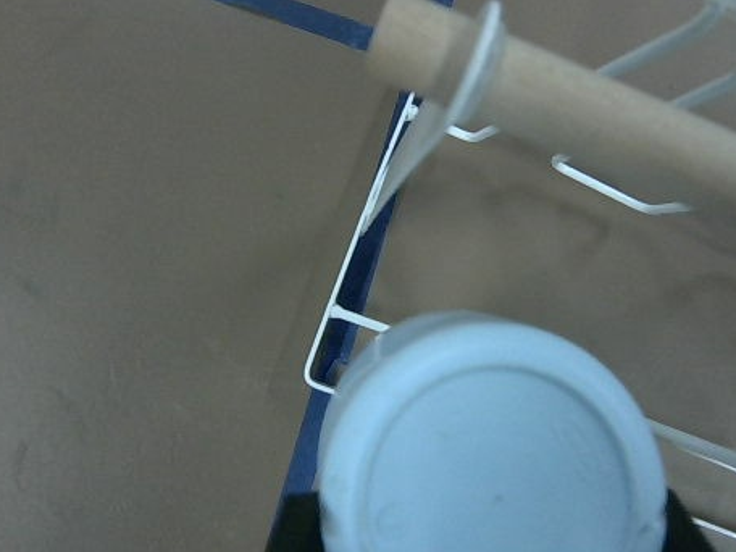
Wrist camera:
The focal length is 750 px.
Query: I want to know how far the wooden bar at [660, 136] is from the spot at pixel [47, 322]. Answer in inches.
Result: 8.8
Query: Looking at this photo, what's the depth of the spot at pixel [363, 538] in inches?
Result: 5.1
